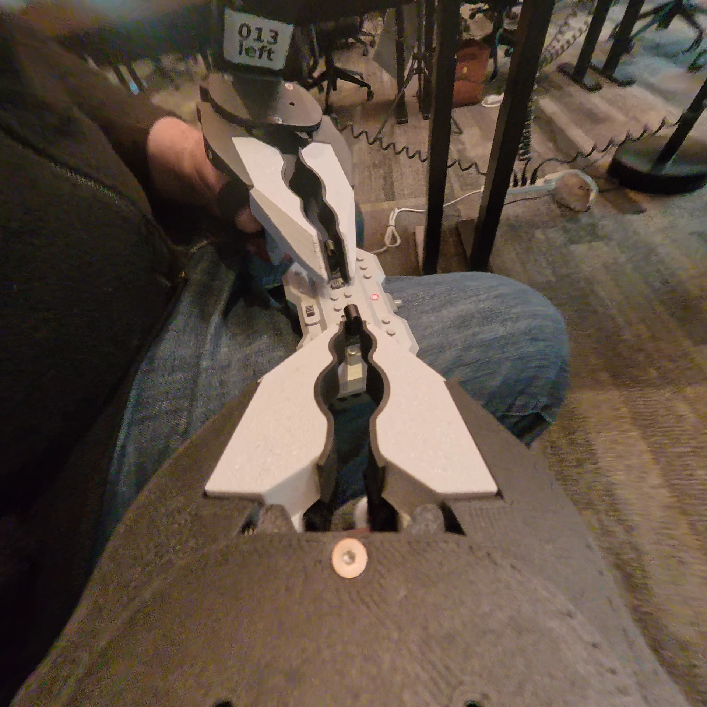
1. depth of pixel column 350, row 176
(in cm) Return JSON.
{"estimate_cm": 19.7}
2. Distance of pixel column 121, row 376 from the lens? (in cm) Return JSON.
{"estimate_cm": 17.0}
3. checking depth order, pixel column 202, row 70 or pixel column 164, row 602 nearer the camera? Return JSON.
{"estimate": "pixel column 164, row 602"}
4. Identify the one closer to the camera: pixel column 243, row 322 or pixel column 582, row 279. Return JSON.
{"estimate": "pixel column 243, row 322"}
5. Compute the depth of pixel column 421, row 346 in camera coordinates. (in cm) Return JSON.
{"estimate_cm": 19.3}
